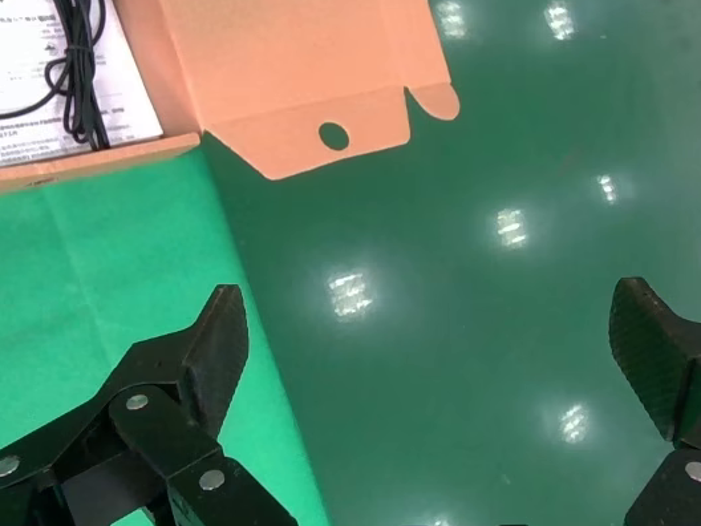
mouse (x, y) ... mouse not found
the spot at pixel column 368, row 404 camera depth ... 19.4 in
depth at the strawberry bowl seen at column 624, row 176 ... not in view
sensor-to-spot at pixel column 475, row 303 distance ... 23.5 in
box lid position in the image ... column 278, row 35
